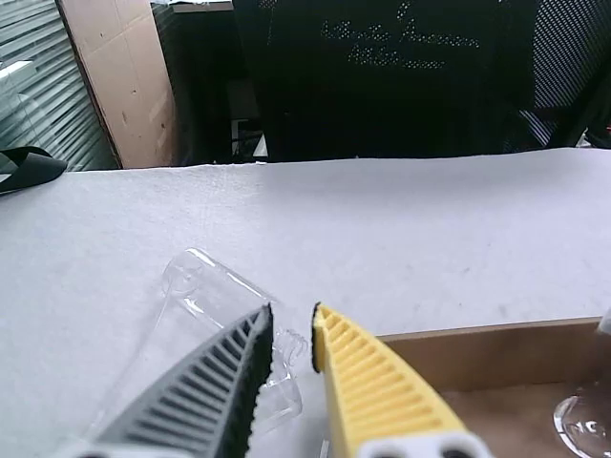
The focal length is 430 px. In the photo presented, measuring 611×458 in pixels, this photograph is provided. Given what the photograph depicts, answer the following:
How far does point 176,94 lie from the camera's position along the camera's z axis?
119.7 cm

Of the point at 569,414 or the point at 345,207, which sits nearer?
the point at 569,414

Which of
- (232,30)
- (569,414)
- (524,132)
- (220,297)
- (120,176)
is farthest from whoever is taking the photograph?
(232,30)

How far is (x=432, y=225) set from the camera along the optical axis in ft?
1.211

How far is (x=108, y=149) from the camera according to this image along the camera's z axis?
2.880 ft

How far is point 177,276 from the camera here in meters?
0.332

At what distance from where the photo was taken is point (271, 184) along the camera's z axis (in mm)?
430

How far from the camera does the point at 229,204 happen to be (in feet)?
1.333

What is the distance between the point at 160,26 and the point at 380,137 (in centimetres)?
83.6

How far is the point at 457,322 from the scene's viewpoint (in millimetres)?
288

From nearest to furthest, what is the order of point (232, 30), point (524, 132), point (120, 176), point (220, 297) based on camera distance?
point (220, 297) < point (120, 176) < point (524, 132) < point (232, 30)

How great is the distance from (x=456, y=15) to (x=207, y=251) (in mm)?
340

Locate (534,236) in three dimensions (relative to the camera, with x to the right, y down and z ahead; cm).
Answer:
(18.7, 0.5, 35.4)

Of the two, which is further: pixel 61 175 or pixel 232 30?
pixel 232 30

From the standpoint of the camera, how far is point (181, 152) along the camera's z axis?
121.7 centimetres

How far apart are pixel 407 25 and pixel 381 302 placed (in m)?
0.304

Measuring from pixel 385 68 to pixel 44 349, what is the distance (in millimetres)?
420

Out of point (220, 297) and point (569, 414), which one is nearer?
point (569, 414)

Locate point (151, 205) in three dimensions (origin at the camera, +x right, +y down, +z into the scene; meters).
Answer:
(-0.148, -0.023, 0.410)

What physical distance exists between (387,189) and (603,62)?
11.86 inches

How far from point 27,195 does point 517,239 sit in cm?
46.0

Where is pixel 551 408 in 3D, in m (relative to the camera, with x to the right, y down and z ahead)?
(0.133, 0.097, 0.234)

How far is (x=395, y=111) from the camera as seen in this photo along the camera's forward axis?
0.527 meters
